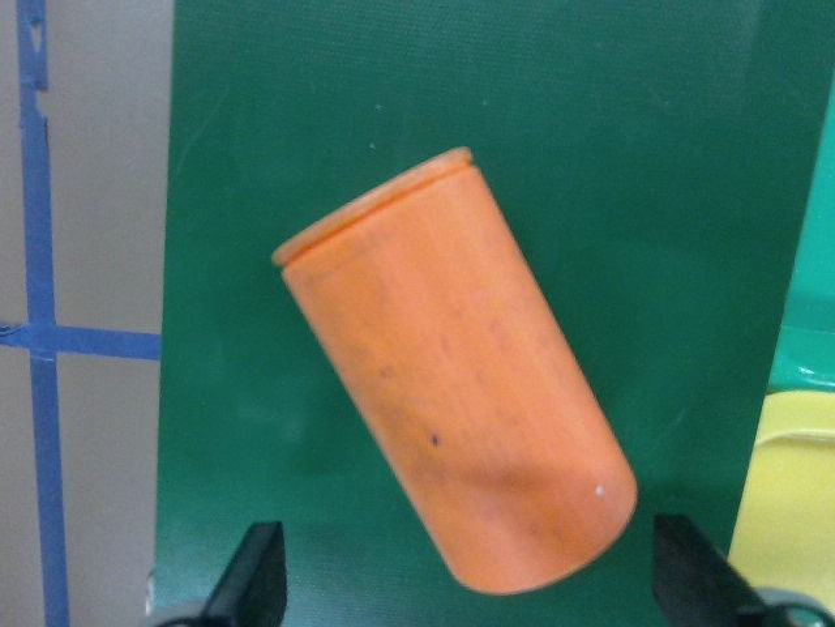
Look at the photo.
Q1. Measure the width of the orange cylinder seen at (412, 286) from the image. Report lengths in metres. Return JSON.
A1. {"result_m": 0.047}

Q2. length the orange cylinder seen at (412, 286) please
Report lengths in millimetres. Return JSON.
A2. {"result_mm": 91}

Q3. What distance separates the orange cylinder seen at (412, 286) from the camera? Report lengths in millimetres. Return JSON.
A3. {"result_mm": 121}

